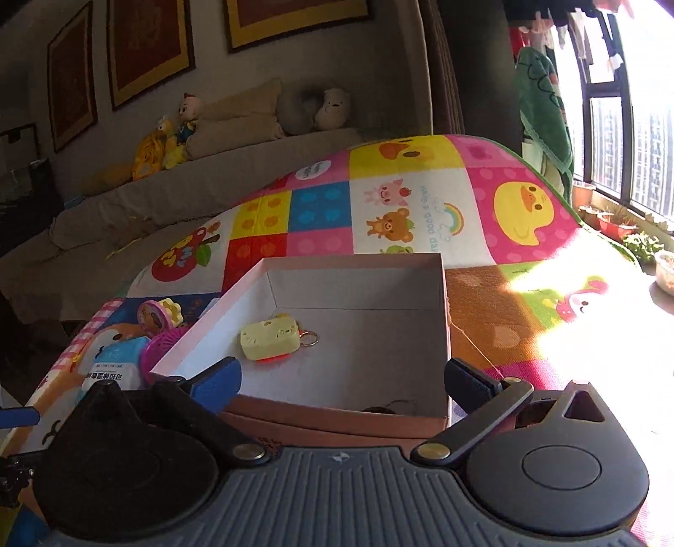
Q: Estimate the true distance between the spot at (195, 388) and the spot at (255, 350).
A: Approx. 19.4 cm
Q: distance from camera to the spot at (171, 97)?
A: Approx. 128.8 cm
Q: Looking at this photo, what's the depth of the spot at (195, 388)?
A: Approx. 9.0 cm
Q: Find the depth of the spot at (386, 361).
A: Approx. 27.4 cm
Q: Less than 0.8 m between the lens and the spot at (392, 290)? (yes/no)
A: Yes
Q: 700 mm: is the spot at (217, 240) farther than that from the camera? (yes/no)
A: No
